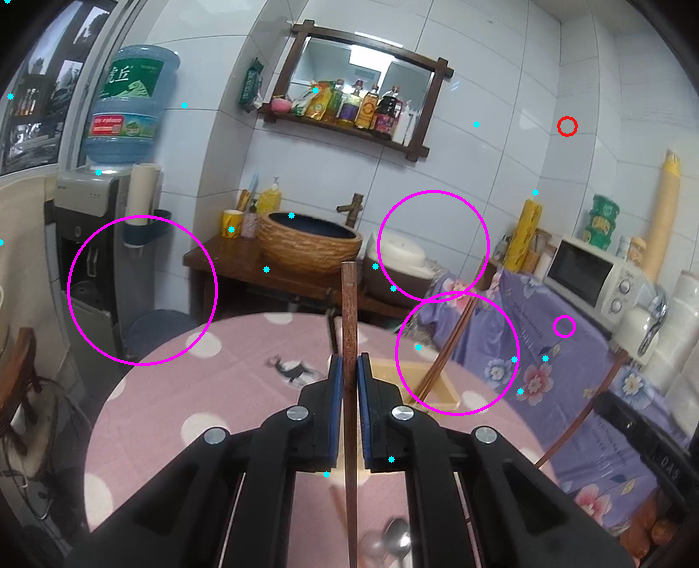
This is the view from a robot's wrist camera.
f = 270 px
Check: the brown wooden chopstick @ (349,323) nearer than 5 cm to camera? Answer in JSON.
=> {"estimate": false}
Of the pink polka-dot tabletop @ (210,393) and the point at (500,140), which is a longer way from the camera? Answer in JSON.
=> {"estimate": "point at (500,140)"}
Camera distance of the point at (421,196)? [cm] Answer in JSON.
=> {"estimate_cm": 117.3}
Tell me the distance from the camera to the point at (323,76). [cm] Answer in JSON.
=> {"estimate_cm": 91.8}
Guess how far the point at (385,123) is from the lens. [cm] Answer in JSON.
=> {"estimate_cm": 92.5}
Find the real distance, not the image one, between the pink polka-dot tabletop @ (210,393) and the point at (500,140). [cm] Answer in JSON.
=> {"estimate_cm": 152.9}
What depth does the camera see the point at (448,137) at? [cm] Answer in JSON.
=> {"estimate_cm": 105.4}
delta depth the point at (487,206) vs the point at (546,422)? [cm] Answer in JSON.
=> {"estimate_cm": 60.0}
